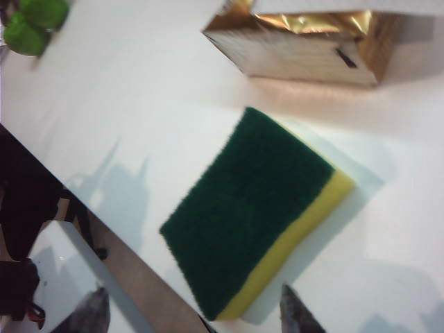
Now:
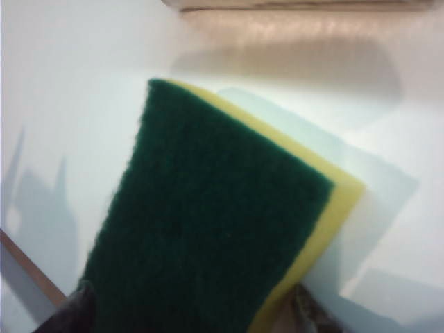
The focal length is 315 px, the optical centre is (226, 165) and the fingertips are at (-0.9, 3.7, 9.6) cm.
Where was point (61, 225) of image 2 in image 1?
[136, 200]
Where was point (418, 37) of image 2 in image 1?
[369, 103]
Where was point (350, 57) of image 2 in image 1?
[338, 108]
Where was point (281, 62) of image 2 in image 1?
[301, 108]
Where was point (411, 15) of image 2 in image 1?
[365, 92]
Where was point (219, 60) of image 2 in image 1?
[268, 105]
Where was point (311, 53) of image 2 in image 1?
[318, 105]
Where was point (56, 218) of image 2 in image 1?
[134, 196]
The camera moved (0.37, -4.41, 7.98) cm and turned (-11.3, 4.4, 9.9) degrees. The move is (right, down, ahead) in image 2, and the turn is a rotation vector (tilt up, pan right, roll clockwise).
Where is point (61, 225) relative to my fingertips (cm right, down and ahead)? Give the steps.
Match in image 1: (136, 200)
Lens distortion: small
Corrected for the turn = (136, 200) rotated by (11.3, -4.4, -9.9) degrees = (112, 155)
Parallax in y = 155 − 225 = -70 px
Pixels from centre = 155 − 165 = -10 px
Depth = (focal length × move down − pixels from centre × move ahead) ÷ parallax = (315 × (-4.41) − (-10) × 7.98) ÷ (-70) = (-1389.15 − (-79.8)) ÷ (-70) = -1309.35 ÷ (-70) = 18.7 cm
Right of the camera = (x − centre x) × depth ÷ focal length = (61 − 226) × 18.7 ÷ 315 = -9.8 cm
Down from the camera = (y − centre y) × depth ÷ focal length = (225 − 165) × 18.7 ÷ 315 = 3.6 cm
From the fingertips = (right, down, depth) − fingertips = (-9.8, 3.6, 18.7) − (-0.9, 3.7, 9.6) = (-8.9, -0.1, 9.1) cm
Between the fingers? no
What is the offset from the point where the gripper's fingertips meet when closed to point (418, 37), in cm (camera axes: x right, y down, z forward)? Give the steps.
Match in image 1: (369, 103)
Lens distortion: small
Corrected for the turn = (369, 103) rotated by (11.3, -4.4, -9.9) degrees = (331, 15)
Parallax in x = 331 − 418 = -87 px
Pixels from centre = 331 − 226 = 105 px
Depth = (focal length × move right − pixels from centre × move ahead) ÷ parallax = (315 × 0.37 − 105 × 7.98) ÷ (-87) = (116.55 − 837.9) ÷ (-87) = -721.35 ÷ (-87) = 8.3 cm
Right of the camera = (x − centre x) × depth ÷ focal length = (418 − 226) × 8.3 ÷ 315 = 5.1 cm
Down from the camera = (y − centre y) × depth ÷ focal length = (37 − 165) × 8.3 ÷ 315 = -3.4 cm
From the fingertips = (right, down, depth) − fingertips = (5.1, -3.4, 8.3) − (-0.9, 3.7, 9.6) = (6.0, -7.1, -1.3) cm
Between the fingers? no
